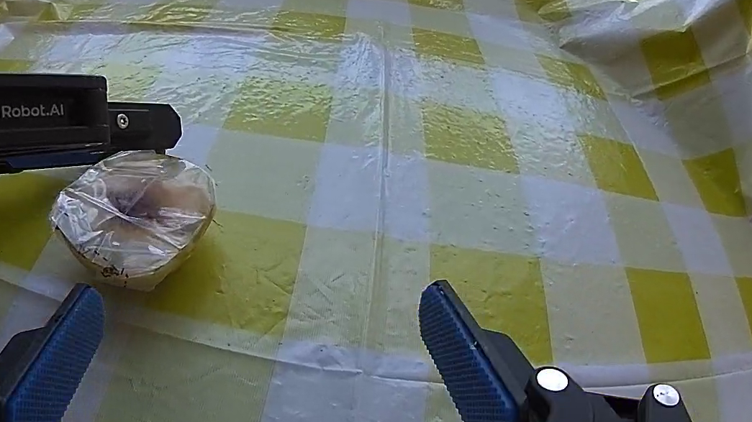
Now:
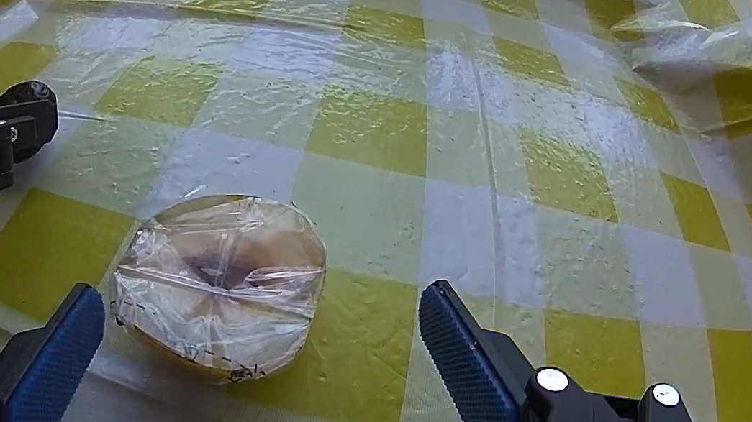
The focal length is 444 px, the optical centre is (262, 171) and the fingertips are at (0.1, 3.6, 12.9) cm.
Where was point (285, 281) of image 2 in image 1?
[172, 219]
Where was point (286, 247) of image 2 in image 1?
[185, 196]
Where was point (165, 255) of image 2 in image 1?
[97, 186]
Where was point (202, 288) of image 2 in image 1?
[113, 212]
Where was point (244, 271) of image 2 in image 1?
[148, 207]
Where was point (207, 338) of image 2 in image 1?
[102, 244]
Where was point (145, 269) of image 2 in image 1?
[82, 193]
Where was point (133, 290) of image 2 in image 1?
[68, 206]
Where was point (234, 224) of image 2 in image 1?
[155, 174]
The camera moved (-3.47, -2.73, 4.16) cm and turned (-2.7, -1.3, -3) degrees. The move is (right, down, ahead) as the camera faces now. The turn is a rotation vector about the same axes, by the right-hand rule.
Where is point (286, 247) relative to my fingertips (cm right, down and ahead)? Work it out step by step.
Same point in image 1: (185, 196)
Lens distortion: small
With the camera's turn undone = (185, 196) rotated by (2.7, 1.3, 3) degrees = (195, 171)
Shift in x = 195 - 286 = -91 px
Pixels from centre = 195 - 262 = -67 px
Depth = (focal length * move right - pixels from centre * move ahead) / shift = (444 * (-3.47) - (-67) * 4.16) / (-91) = (-1540.68 - (-278.72)) / (-91) = -1261.96 / (-91) = 13.9 cm
Right of the camera = (x - centre x) * depth / focal length = (286 - 262) * 13.9 / 444 = 0.8 cm
Down from the camera = (y - centre y) * depth / focal length = (247 - 171) * 13.9 / 444 = 2.4 cm
Offset = (right, down, depth) - fingertips = (0.8, 2.4, 13.9) - (0.1, 3.6, 12.9) = (0.7, -1.2, 1.0) cm
Between the fingers? maybe
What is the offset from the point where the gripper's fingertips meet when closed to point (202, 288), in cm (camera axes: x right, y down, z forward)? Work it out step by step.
Same point in image 1: (113, 212)
Lens distortion: small
With the camera's turn undone = (113, 212) rotated by (2.7, 1.3, 3) degrees = (123, 183)
Shift in y = 183 - 288 = -105 px
Pixels from centre = 183 - 171 = 12 px
Depth = (focal length * move down - pixels from centre * move ahead) / shift = (444 * (-2.73) - 12 * 4.16) / (-105) = (-1212.12 - 49.92) / (-105) = -1262.04 / (-105) = 12.0 cm
Right of the camera: about -1.7 cm
Down from the camera: about 3.3 cm
Offset = (right, down, depth) - fingertips = (-1.7, 3.3, 12.0) - (0.1, 3.6, 12.9) = (-1.8, -0.3, -0.9) cm
Between the fingers? yes
